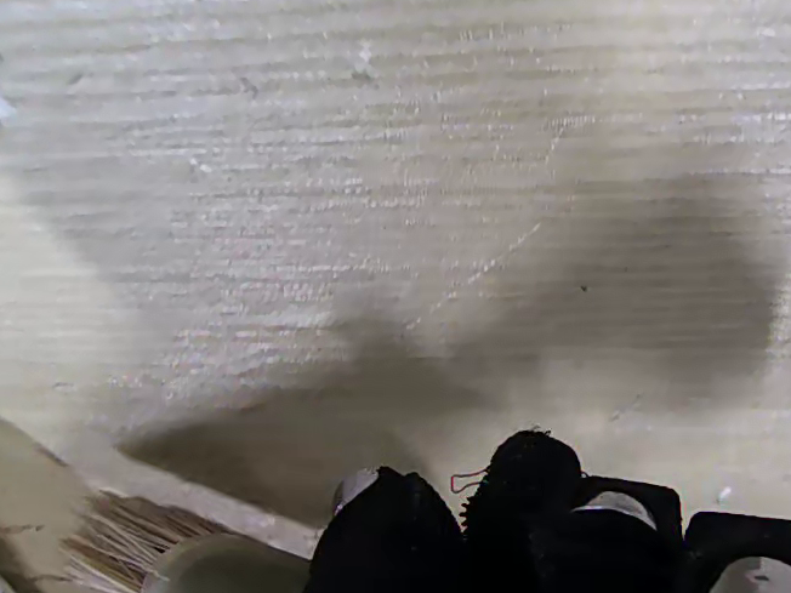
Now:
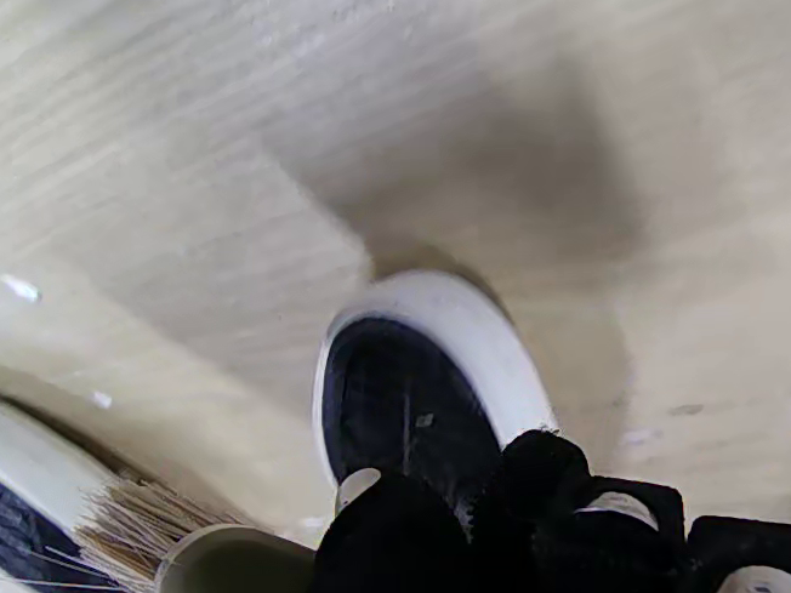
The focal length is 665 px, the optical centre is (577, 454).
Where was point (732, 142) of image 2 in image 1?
[130, 350]
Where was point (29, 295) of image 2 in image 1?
out of view
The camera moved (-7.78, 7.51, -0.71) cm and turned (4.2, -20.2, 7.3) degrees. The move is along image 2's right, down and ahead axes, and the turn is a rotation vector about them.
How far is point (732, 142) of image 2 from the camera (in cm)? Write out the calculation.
Same point in image 1: (130, 350)
Lens distortion: small
Without the rotation = (130, 350) rotated by (-4.2, 20.2, -7.3) degrees = (411, 447)
Shift in x = 411 - 732 = -321 px
Pixels from centre = 411 - 577 = -166 px
Depth = (focal length × move right - pixels from centre × move ahead) / shift = (665 × (-7.78) - (-166) × (-0.71)) / (-321) = (-5173.7 - 117.86) / (-321) = -5291.56 / (-321) = 16.5 cm
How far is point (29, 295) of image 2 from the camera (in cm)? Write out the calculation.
Same point in image 1: out of view, so can't triangulate
Depth ≈ 23.7 cm
